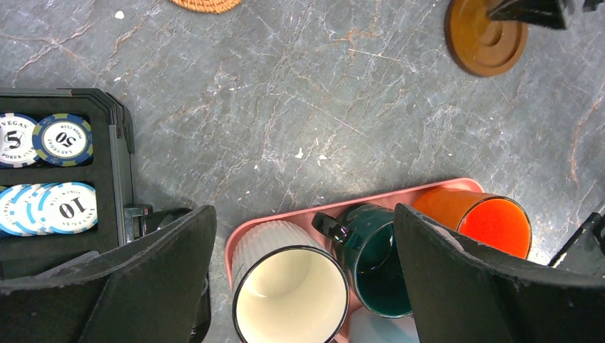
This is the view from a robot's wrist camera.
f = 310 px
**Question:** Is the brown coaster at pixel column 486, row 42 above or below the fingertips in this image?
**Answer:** above

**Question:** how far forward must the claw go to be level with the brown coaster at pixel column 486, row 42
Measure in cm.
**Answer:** 26.1 centimetres

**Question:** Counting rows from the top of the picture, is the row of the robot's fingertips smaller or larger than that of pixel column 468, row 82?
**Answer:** larger

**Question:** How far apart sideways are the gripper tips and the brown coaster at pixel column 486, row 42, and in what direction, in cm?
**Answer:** 21.2 centimetres to the right

